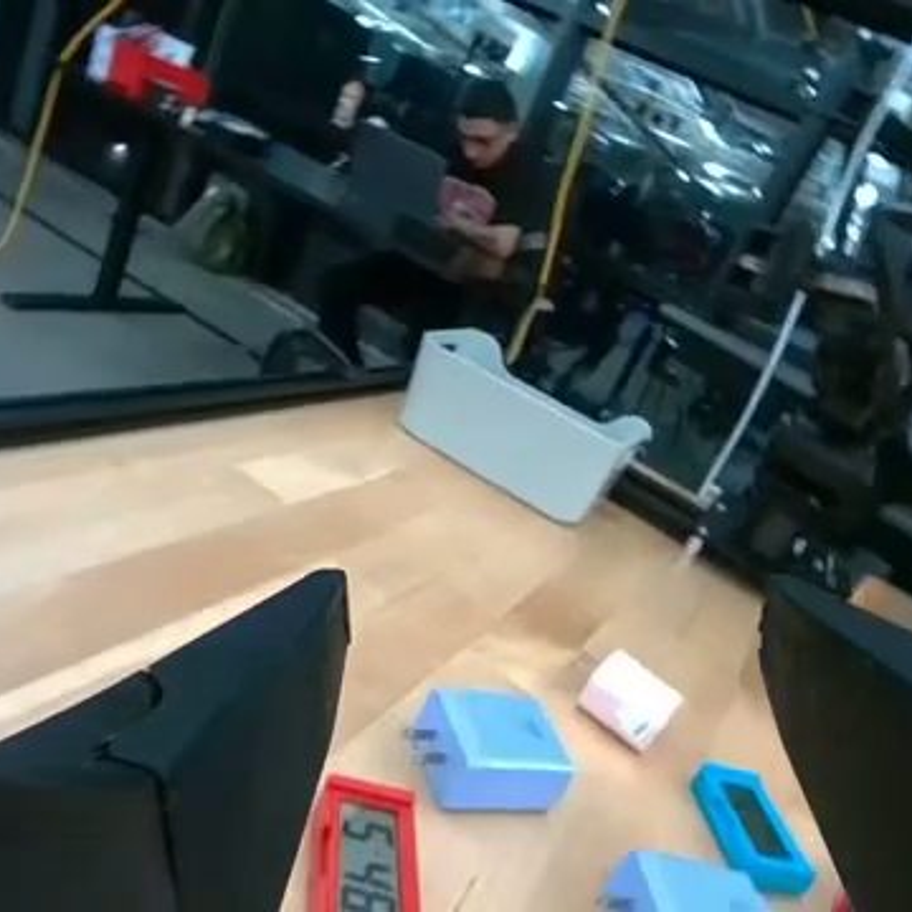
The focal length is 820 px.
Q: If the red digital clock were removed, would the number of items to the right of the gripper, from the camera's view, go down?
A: no
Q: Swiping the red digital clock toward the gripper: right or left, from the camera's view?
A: right
